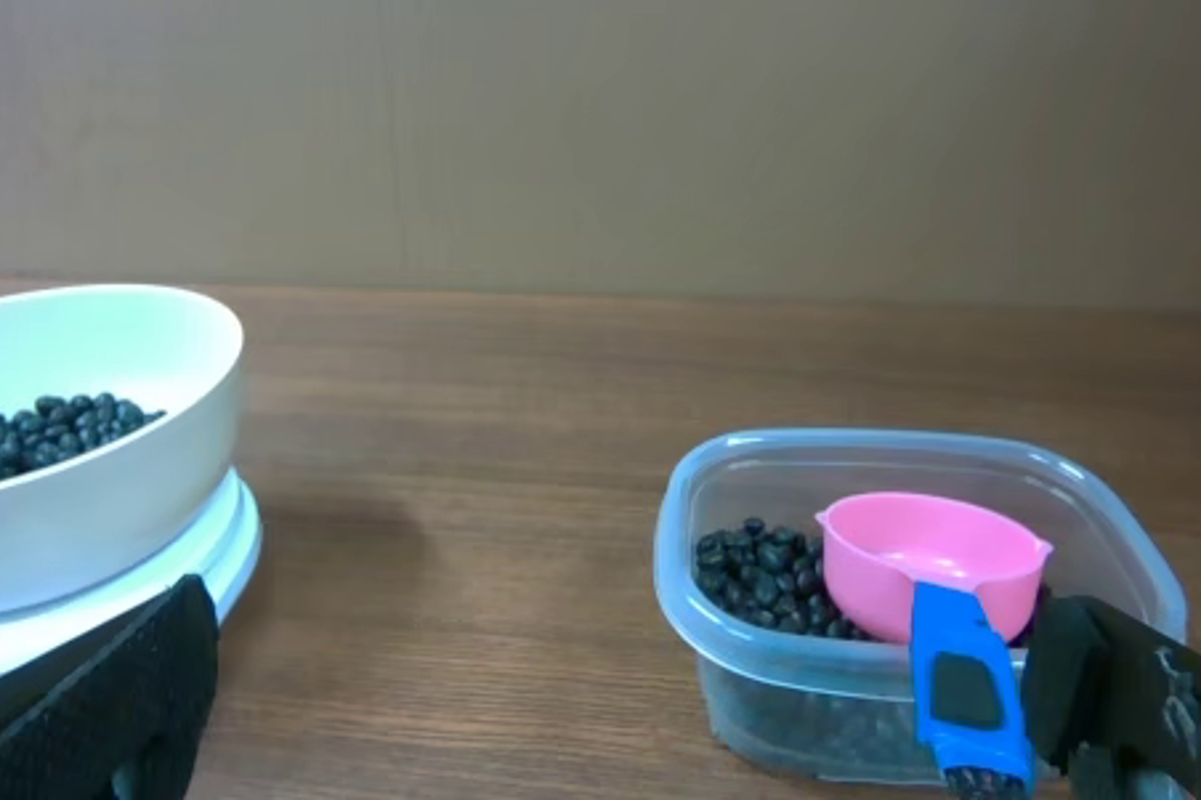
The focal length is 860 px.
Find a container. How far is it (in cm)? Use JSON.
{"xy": [811, 697], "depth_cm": 25.5}
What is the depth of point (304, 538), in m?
0.390
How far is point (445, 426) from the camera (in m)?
0.475
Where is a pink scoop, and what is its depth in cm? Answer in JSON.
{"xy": [904, 538], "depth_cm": 31.7}
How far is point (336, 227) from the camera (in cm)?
63.5
